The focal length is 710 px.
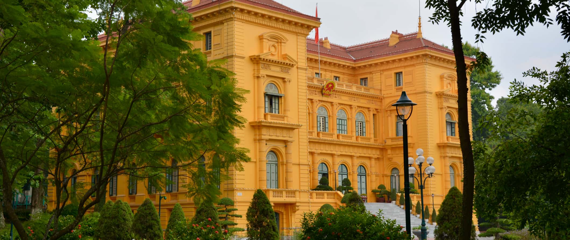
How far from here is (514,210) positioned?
1478cm

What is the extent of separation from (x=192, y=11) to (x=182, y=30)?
25.0 m

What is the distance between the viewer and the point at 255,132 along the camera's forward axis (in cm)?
3625

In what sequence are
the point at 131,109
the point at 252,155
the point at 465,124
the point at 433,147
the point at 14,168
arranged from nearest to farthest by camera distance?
the point at 465,124 < the point at 131,109 < the point at 14,168 < the point at 252,155 < the point at 433,147

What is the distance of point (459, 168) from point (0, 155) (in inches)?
1622

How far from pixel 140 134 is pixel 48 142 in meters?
3.68

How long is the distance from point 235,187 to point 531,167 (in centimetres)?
2296

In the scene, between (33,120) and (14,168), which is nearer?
(33,120)

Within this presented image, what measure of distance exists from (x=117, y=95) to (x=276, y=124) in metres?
23.6

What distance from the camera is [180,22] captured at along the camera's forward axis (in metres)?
12.8

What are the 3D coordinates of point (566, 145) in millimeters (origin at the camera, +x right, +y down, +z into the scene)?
(5055, 452, 12719)

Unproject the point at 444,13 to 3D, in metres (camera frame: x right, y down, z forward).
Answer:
(3.20, -2.15, 14.23)

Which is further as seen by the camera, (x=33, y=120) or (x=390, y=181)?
(x=390, y=181)

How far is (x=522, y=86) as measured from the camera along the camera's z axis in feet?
49.5

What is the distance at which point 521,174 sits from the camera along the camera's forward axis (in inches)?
515

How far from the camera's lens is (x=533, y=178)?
13.2 m

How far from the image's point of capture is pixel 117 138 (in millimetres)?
11695

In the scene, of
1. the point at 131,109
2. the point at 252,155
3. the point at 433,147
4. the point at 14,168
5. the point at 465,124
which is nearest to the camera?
the point at 465,124

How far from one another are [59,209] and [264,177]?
23.8 metres

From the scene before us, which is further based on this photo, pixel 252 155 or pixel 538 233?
pixel 252 155

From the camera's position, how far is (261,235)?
26.8m

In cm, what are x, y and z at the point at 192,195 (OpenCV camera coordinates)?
(-191, 155, 1459)

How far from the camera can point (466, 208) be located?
10789 mm
